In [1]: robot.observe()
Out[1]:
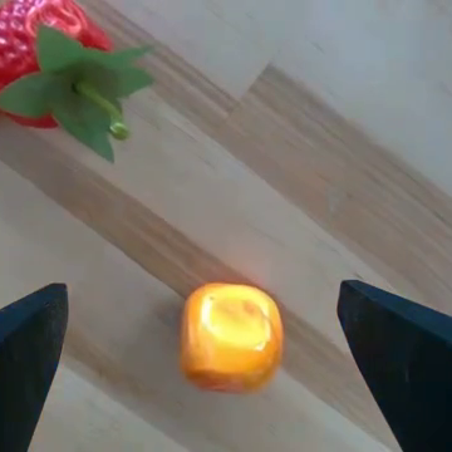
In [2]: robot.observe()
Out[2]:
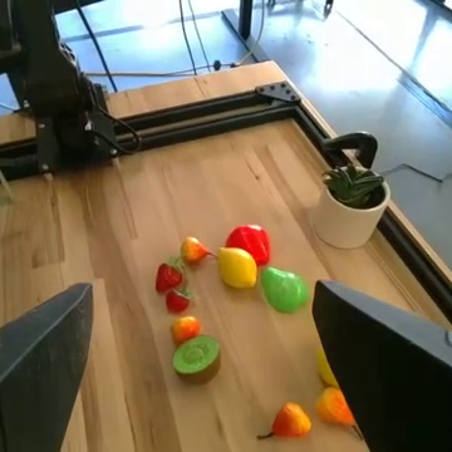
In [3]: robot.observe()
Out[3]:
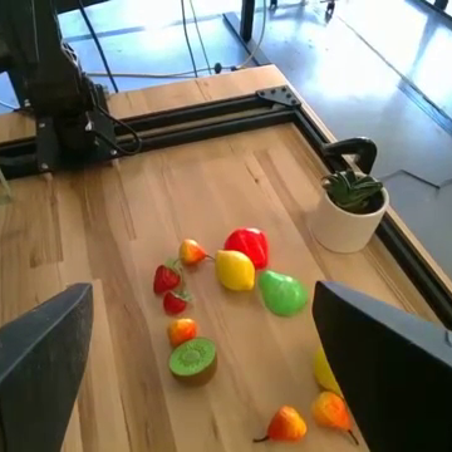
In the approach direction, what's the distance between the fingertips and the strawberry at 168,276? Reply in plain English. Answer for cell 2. The along-axis distance from the fingertips to the strawberry at 168,276 works out to 33.1 centimetres.
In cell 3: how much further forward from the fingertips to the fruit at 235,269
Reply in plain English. Measured along the approach axis, the fingertips are short of the fruit at 235,269 by 32.8 centimetres.
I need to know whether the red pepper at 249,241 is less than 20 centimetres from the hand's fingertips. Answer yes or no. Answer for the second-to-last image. No.
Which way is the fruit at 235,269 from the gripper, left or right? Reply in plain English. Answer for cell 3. Relative to the end effector, the fruit at 235,269 falls on the right.
